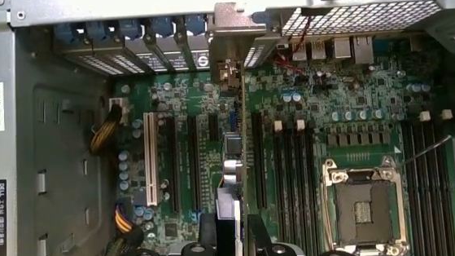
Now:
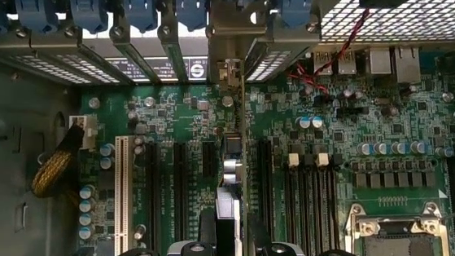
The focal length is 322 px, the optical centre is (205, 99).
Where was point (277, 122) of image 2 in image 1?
[266, 98]
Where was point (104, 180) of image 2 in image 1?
[135, 147]
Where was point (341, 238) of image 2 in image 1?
[317, 185]
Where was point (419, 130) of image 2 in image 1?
[379, 101]
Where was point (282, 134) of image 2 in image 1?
[270, 108]
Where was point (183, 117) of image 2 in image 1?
[193, 97]
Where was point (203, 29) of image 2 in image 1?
[203, 34]
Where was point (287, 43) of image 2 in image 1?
[260, 40]
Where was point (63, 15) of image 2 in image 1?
[113, 28]
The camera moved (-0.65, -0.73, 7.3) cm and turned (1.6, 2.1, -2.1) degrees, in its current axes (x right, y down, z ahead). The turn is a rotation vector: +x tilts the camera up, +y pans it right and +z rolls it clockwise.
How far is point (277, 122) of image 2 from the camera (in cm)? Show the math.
Same point in image 1: (266, 98)
Lens distortion: small
With the camera's turn undone = (266, 98) rotated by (-1.6, -2.1, 2.1) degrees = (254, 109)
Shift in x = 254 − 277 = -23 px
Pixels from centre = 254 − 205 = 49 px
Depth = (focal length × move right − pixels from centre × move ahead) / shift = (322 × (-0.65) − 49 × 7.3) / (-23) = (-209.3 − 357.7) / (-23) = -567 / (-23) = 24.7 cm
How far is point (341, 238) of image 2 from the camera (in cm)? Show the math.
Same point in image 1: (317, 185)
Lens distortion: small
With the camera's turn undone = (317, 185) rotated by (-1.6, -2.1, 2.1) degrees = (301, 197)
Shift in y = 197 − 238 = -41 px
Pixels from centre = 197 − 99 = 98 px
Depth = (focal length × move down − pixels from centre × move ahead) / shift = (322 × (-0.73) − 98 × 7.3) / (-41) = (-235.06 − 715.4) / (-41) = -950.46 / (-41) = 23.2 cm
